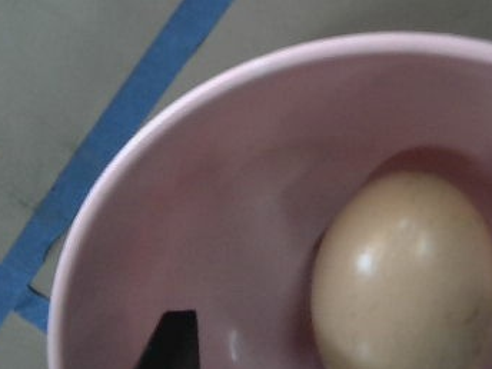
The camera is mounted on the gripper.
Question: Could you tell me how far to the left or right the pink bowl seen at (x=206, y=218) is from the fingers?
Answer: left: 41 millimetres

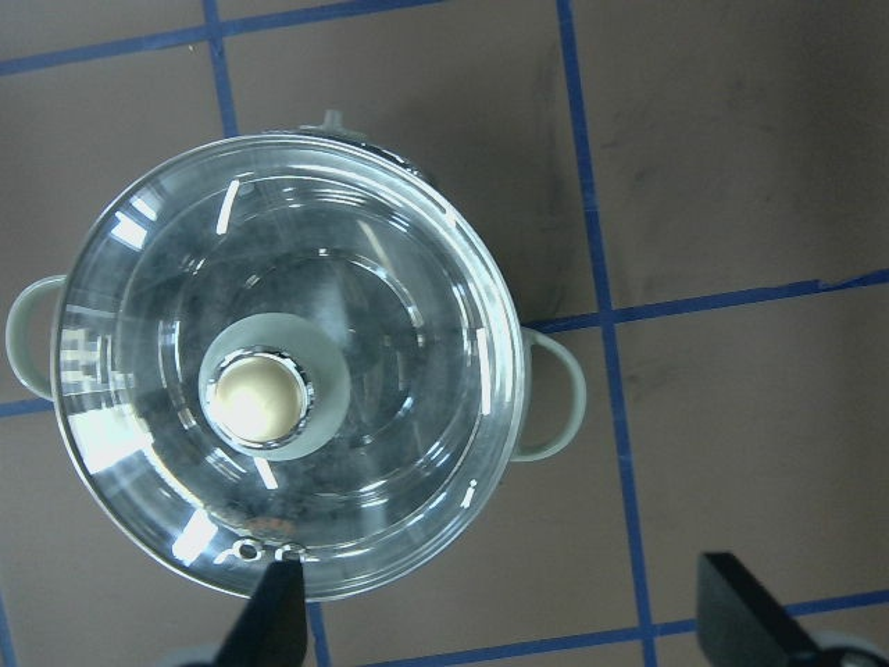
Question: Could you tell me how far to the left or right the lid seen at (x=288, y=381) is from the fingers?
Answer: left: 79 millimetres

